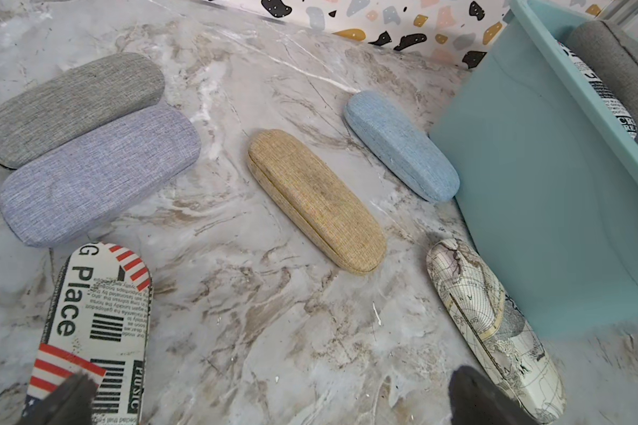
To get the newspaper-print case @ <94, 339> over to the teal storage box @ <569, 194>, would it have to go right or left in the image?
right
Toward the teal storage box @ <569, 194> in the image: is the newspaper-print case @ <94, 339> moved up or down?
up
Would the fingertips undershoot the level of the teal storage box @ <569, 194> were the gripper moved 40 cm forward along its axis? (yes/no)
no
